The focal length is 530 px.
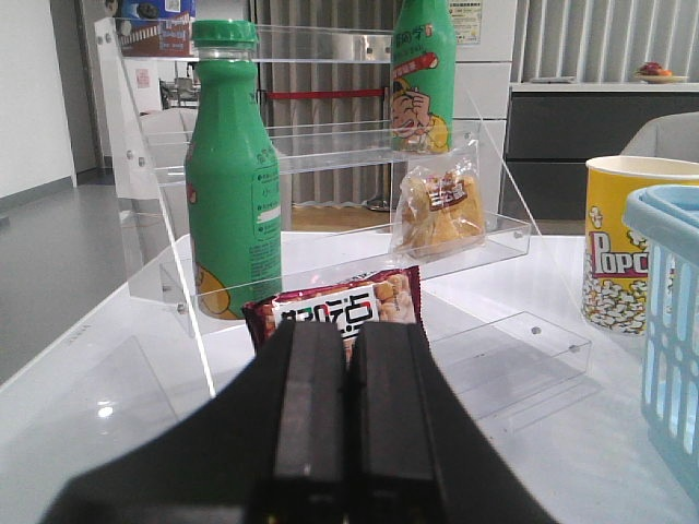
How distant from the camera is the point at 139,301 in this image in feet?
2.181

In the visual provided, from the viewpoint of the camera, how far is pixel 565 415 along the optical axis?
44.7 cm

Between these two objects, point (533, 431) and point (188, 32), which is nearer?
point (533, 431)

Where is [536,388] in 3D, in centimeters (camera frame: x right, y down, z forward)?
(16.8, 13.5, 48.5)

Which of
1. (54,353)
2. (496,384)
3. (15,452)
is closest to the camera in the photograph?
(15,452)

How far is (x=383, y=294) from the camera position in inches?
15.65

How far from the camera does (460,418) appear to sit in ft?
0.274

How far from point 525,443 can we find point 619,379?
147 mm

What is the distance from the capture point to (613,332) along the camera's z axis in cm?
58.6

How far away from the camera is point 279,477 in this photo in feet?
0.229

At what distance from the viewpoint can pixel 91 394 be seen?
0.477 metres

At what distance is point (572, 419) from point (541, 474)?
0.260 ft

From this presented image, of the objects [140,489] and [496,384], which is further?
[496,384]

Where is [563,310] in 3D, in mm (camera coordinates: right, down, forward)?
(253, 87, 641)

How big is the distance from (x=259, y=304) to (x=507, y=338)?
0.319 metres

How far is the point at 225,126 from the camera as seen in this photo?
1.174 ft

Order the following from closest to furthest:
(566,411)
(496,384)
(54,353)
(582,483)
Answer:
1. (582,483)
2. (566,411)
3. (496,384)
4. (54,353)

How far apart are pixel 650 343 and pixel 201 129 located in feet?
1.187

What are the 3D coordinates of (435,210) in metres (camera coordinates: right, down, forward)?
(0.076, -0.025, 0.480)

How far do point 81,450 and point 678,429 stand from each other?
1.414ft

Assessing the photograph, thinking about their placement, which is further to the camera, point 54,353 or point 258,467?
point 54,353

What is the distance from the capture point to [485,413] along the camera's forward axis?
0.449 meters

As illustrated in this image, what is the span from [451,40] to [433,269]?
8.99 inches
